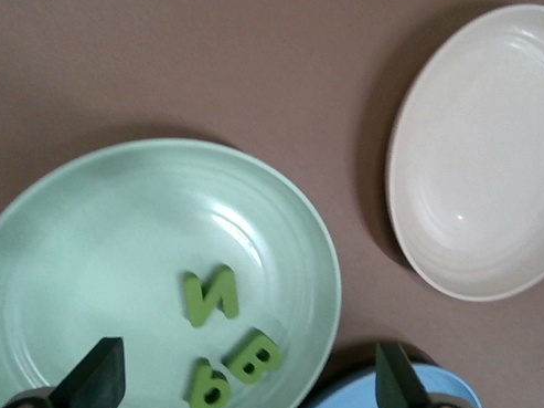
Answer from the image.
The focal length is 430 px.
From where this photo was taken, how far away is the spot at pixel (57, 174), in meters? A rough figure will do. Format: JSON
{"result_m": 0.19}
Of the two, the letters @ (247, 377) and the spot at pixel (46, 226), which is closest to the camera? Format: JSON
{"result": "spot at pixel (46, 226)"}
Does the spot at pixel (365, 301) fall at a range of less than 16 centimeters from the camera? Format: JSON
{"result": false}
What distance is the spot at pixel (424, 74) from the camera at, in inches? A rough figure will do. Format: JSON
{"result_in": 10}
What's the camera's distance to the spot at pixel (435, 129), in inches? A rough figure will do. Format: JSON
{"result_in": 11}
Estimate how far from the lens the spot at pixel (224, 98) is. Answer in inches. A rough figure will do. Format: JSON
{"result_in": 9}
